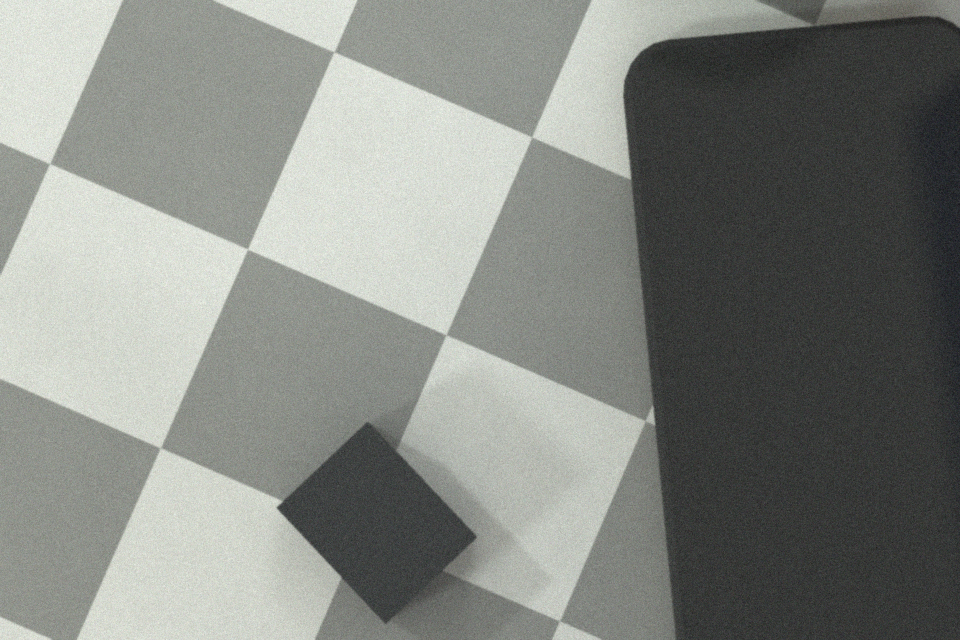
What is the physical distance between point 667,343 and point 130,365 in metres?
0.113

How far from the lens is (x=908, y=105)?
22.97 inches

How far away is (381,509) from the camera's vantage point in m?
0.569

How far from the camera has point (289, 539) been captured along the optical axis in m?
0.586

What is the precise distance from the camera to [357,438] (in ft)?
1.868

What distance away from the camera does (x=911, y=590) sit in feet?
1.895

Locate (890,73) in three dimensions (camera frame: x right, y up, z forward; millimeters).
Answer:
(86, 52, 584)

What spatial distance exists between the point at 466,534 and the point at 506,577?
0.072 ft

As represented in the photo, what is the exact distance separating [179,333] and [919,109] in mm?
163

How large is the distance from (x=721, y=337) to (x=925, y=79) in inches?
2.73

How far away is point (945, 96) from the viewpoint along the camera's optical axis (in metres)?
0.584

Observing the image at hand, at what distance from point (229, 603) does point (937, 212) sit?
0.557 feet

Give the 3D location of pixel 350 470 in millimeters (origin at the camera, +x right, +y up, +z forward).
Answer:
(-26, -31, 569)

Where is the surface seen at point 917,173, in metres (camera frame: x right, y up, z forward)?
(0.092, 0.031, 0.583)

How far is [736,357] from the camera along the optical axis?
580mm

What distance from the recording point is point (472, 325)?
1.932ft

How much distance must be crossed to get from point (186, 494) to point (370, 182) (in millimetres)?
77

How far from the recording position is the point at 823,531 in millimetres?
578
